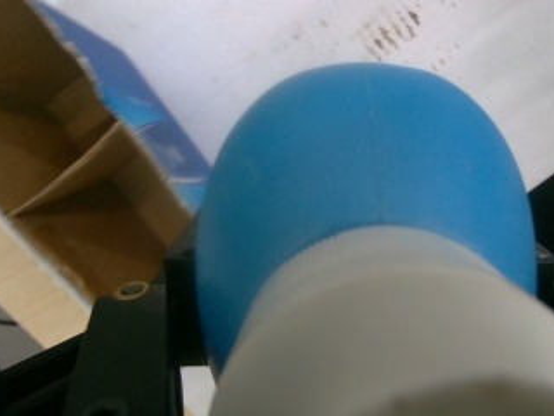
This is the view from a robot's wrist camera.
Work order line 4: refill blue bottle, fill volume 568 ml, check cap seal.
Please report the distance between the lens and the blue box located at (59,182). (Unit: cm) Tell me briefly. Close to 25.6 cm.
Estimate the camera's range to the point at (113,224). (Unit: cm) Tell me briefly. Somewhere near 35.5 cm.
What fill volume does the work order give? 568 ml
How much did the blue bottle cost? The photo can't show that.
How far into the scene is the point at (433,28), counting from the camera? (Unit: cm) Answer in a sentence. The camera is 38.3 cm from the point at (433,28).
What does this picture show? A blue bottle-like object with a white top is seen from above between dark gripper parts, with an open cardboard box beside it on a pale, stained surface.
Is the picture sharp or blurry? It is rather soft and slightly blurry, especially on the parts closest to the camera.
